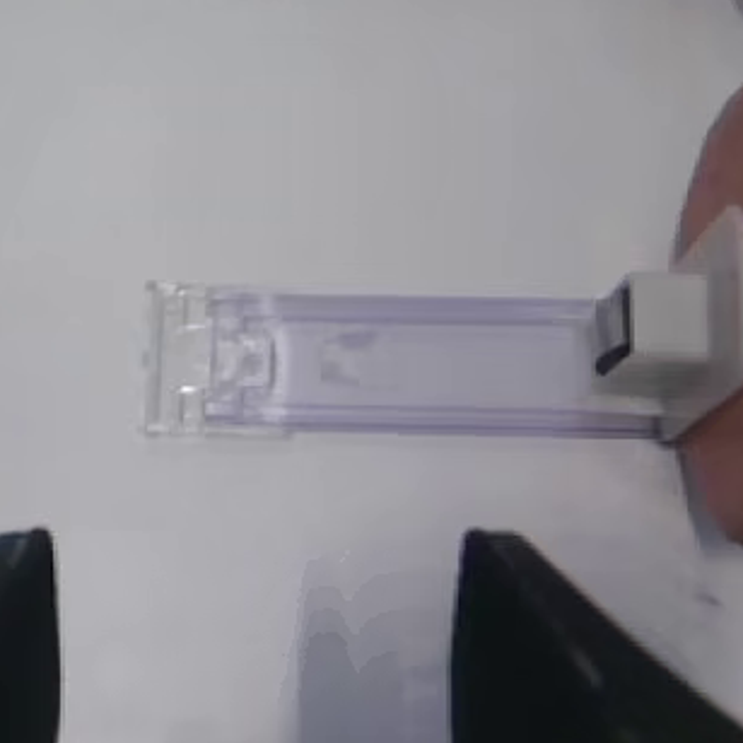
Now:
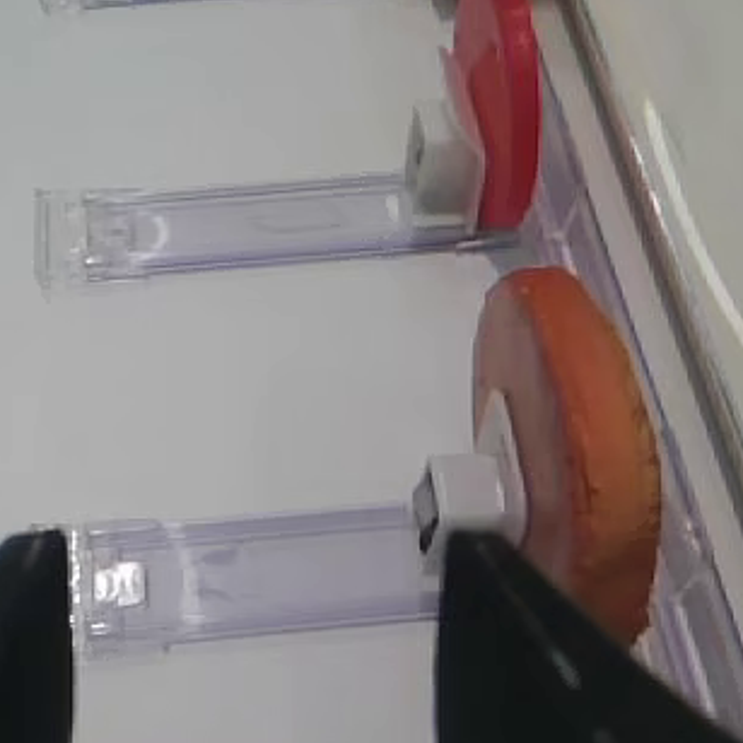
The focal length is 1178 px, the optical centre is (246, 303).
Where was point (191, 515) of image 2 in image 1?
[331, 285]
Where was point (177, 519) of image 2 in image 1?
[314, 288]
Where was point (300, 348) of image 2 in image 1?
[479, 89]
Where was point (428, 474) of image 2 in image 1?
[624, 292]
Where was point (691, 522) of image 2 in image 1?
out of view
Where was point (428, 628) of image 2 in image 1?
[591, 447]
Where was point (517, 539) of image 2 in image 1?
[721, 396]
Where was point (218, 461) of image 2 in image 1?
[367, 221]
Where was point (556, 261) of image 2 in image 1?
out of view
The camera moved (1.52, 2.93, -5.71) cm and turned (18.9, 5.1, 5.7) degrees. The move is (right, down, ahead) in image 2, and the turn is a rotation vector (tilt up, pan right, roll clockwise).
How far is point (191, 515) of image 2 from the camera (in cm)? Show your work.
In image 1: (331, 285)
Lens distortion: small
With the camera's turn undone = (331, 285) rotated by (-18.9, -5.1, -5.7) degrees = (245, 682)
Shift in y = 682 − 515 = 167 px
Pixels from centre = 682 − 303 = 379 px
Depth = (focal length × move down − pixels from centre × move ahead) ÷ shift = (1178 × 2.93 − 379 × (-5.71)) ÷ 167 = (3451.54 − (-2164.09)) ÷ 167 = 5615.63 ÷ 167 = 33.6 cm
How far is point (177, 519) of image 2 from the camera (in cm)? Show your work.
In image 1: (314, 288)
Lens distortion: small
With the camera's turn undone = (314, 288) rotated by (-18.9, -5.1, -5.7) degrees = (227, 687)
Shift in y = 687 − 519 = 168 px
Pixels from centre = 687 − 303 = 384 px
Depth = (focal length × move down − pixels from centre × move ahead) ÷ shift = (1178 × 2.93 − 384 × (-5.71)) ÷ 168 = (3451.54 − (-2192.64)) ÷ 168 = 5644.18 ÷ 168 = 33.6 cm
